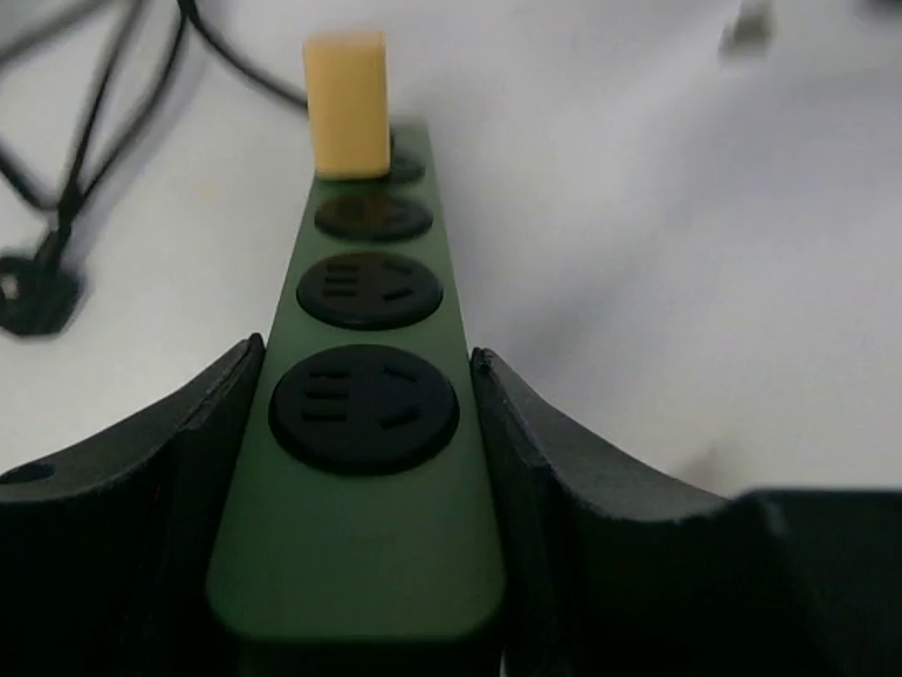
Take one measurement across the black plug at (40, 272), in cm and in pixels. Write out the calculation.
True span ≈ 5.7 cm
Edge pixels: (9, 333), (63, 227)
Span in the image = √((63 - 9)² + (333 - 227)²) = 119 px
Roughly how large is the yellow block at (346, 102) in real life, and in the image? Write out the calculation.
True span ≈ 4.8 cm
Edge pixels: (343, 34), (351, 178)
Span in the image = √((351 - 343)² + (178 - 34)²) = 144 px
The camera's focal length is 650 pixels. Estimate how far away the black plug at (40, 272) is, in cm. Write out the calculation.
Distance = focal length · true span / span in the image = 650 · 5.7 / 119 = 31.1 cm
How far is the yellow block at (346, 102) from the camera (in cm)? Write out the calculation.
Distance = focal length · true span / span in the image = 650 · 4.8 / 144 = 21.7 cm
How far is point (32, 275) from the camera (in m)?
0.310
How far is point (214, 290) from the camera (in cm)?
32.7
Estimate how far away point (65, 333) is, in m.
0.319
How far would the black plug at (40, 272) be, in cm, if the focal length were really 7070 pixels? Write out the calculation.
Distance = focal length · true span / span in the image = 7070 · 5.7 / 119 = 338.6 cm
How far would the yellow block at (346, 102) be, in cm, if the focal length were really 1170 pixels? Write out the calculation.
Distance = focal length · true span / span in the image = 1170 · 4.8 / 144 = 39.0 cm
